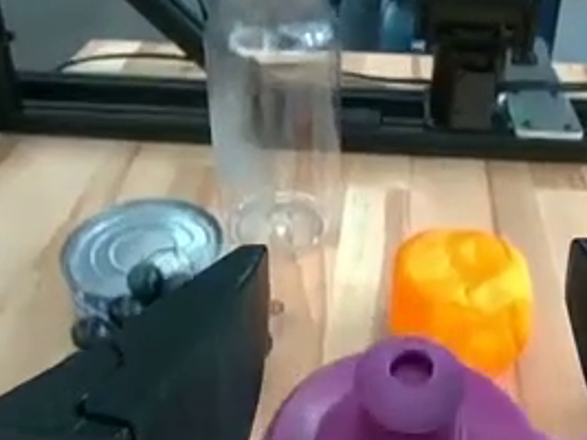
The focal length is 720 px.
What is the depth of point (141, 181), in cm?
49.6
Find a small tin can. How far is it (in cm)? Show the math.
Position in the image: (157, 232)
Edges: (68, 285), (208, 211)
Span in the image = √((208 − 68)² + (285 − 211)²) = 158 px
Physical span ≈ 8.5 cm
Distance = focal length × physical span ÷ span in the image = 720 × 8.5 ÷ 158 = 38.7 cm
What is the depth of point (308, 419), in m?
0.110
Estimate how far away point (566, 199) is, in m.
0.493
